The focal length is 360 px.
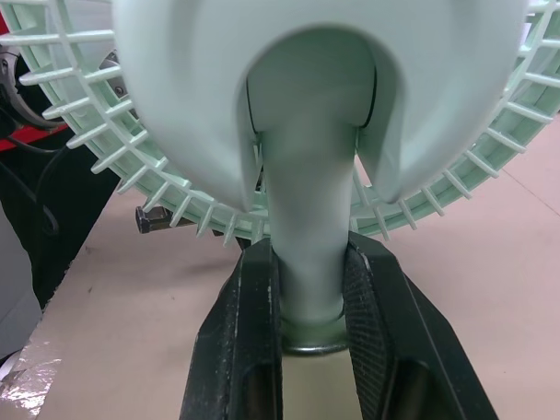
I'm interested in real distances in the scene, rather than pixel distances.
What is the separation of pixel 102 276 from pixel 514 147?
0.859 ft

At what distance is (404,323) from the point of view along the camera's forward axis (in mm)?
61

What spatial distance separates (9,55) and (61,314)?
0.191 metres

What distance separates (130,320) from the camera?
0.222m

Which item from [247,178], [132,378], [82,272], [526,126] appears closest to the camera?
[247,178]

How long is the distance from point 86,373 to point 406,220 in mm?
193

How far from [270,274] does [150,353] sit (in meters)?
0.166

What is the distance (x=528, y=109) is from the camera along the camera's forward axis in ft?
0.288

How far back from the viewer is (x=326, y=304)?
8.7cm

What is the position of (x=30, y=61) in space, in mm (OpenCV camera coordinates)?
(-60, -36, 86)

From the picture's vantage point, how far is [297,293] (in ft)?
0.278

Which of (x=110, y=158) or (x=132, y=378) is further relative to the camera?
(x=132, y=378)

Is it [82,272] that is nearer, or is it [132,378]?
[132,378]

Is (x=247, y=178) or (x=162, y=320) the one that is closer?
(x=247, y=178)

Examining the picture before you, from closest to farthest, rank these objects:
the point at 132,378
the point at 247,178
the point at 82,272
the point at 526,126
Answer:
the point at 247,178 → the point at 526,126 → the point at 132,378 → the point at 82,272

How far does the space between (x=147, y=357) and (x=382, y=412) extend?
0.570 feet

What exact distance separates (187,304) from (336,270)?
17.0 centimetres

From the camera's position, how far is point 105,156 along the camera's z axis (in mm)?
93

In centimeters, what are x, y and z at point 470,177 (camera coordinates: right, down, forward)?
(5.2, -0.9, 9.8)

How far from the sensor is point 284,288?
0.086 meters

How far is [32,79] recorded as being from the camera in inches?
3.31

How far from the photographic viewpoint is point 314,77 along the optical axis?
0.057 m

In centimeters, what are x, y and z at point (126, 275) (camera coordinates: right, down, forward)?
(-11.1, 4.8, 25.6)
